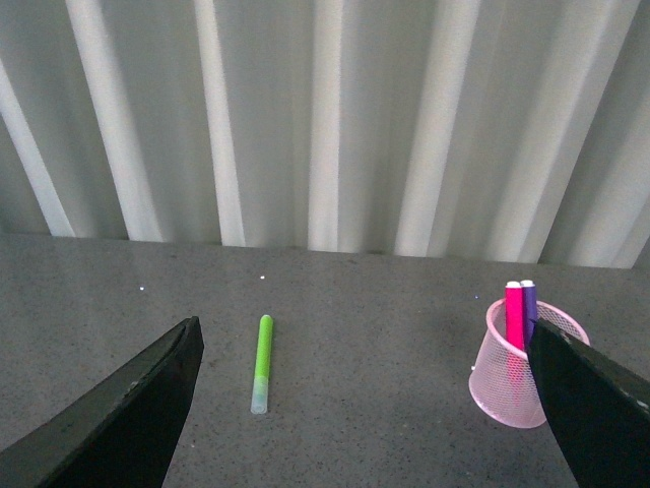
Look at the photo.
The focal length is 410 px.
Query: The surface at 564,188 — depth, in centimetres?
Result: ~59.8 cm
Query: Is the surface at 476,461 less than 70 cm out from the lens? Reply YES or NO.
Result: YES
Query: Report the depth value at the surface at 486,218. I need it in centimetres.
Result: ~67.8 cm
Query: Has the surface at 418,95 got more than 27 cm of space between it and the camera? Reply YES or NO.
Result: YES
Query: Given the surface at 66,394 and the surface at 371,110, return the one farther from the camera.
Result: the surface at 371,110
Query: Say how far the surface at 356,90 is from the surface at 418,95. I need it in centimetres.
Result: ~9.0 cm
